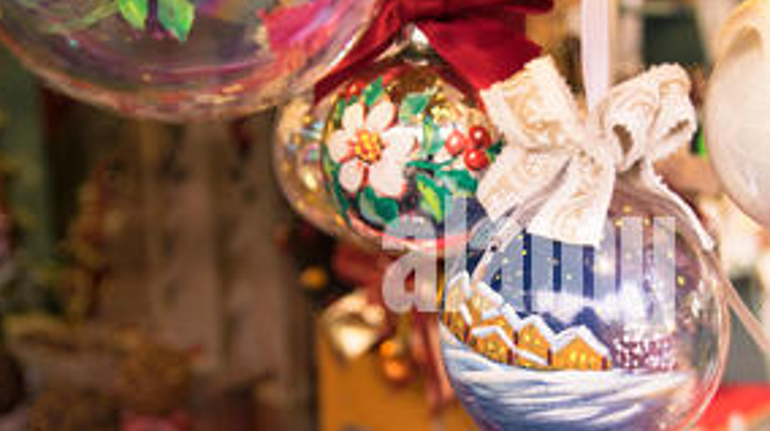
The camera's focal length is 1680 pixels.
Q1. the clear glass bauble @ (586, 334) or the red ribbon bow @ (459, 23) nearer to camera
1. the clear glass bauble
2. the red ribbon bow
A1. 1

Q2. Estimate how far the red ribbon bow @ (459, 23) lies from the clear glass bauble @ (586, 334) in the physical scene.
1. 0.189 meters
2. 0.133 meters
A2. 2

